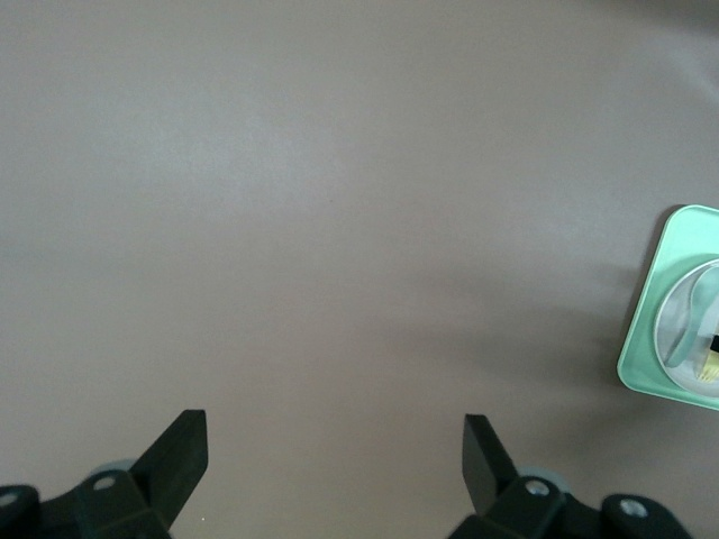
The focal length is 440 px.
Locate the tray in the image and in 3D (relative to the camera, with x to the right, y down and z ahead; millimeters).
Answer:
(658, 286), at (406, 17, 593)

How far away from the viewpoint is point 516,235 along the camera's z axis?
0.59m

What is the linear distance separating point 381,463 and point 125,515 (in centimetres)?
59.3

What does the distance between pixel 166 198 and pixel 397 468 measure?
1.648 feet

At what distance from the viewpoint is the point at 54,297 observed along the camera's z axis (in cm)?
60.5

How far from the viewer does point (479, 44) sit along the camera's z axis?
56.3cm

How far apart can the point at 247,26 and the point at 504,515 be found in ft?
2.05

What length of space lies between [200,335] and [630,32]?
0.70 meters

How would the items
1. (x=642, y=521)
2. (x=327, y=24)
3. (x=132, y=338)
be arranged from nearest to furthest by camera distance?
1. (x=642, y=521)
2. (x=327, y=24)
3. (x=132, y=338)

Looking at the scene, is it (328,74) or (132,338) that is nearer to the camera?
(328,74)

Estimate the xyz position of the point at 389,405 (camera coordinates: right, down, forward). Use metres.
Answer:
(0.038, 0.188, 0.622)

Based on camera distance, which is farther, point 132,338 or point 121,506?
point 132,338

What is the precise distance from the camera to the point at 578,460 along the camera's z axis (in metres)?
0.63

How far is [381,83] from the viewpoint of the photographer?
0.57 meters

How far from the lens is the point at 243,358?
61.5 cm

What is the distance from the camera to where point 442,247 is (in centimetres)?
59.5

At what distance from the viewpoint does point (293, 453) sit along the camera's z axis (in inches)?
24.88

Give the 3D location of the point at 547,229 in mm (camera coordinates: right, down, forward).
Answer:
(252, -61, 592)
